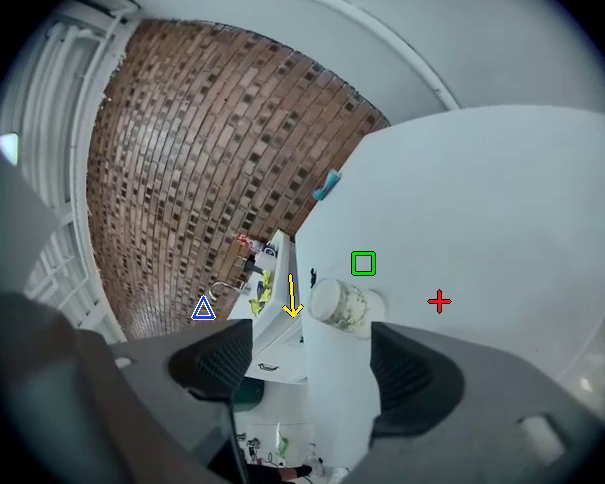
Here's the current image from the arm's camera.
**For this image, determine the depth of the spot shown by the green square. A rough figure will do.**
26 cm

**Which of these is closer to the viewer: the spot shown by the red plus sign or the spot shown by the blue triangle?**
the spot shown by the red plus sign

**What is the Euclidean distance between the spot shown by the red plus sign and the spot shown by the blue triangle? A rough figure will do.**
153 cm

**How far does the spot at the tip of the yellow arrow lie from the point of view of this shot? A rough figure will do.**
52 cm

